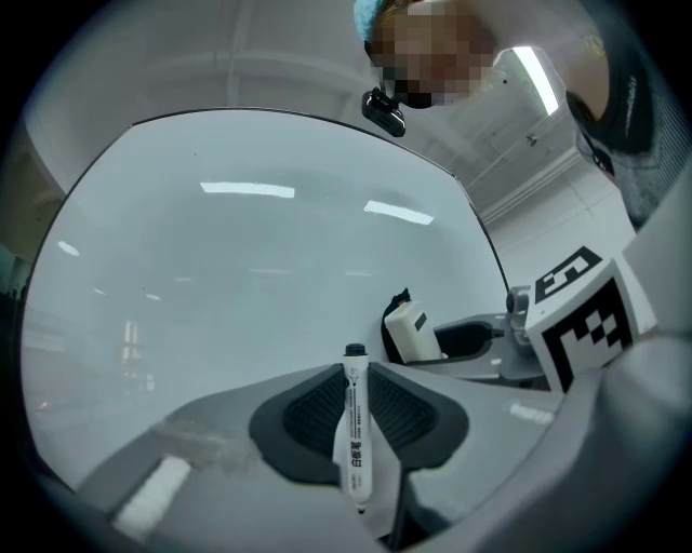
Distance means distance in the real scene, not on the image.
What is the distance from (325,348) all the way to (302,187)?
0.214m

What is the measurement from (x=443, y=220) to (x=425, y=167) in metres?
0.207

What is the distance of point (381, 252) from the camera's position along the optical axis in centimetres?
22.6

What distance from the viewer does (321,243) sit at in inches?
7.68

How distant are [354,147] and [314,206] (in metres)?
0.215

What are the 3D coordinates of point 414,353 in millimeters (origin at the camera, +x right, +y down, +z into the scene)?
(68, 76, 150)

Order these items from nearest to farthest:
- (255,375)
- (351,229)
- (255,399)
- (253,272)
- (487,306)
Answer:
(255,399) → (255,375) → (253,272) → (351,229) → (487,306)

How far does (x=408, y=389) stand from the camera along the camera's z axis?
0.064 m

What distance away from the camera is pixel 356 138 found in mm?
315

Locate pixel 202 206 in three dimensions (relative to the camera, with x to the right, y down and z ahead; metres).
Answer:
(-0.175, -0.087, 0.148)

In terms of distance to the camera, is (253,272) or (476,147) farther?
(476,147)

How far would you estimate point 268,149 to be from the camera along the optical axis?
0.211 m

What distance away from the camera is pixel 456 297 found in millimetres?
263

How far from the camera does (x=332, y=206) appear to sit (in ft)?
0.721

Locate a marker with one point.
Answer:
[356, 432]

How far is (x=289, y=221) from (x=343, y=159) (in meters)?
0.187

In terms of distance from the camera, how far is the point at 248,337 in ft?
0.444

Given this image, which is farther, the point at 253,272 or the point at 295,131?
the point at 295,131
